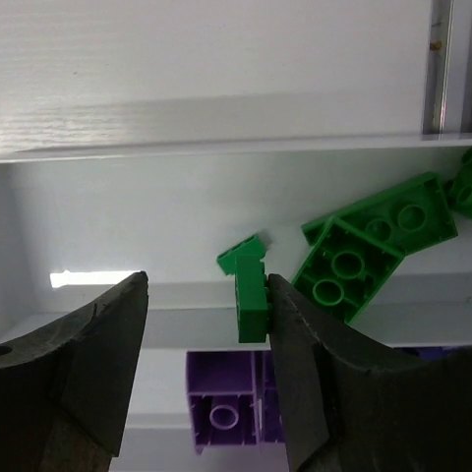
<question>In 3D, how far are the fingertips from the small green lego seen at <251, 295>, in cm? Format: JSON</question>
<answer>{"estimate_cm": 2.2}</answer>
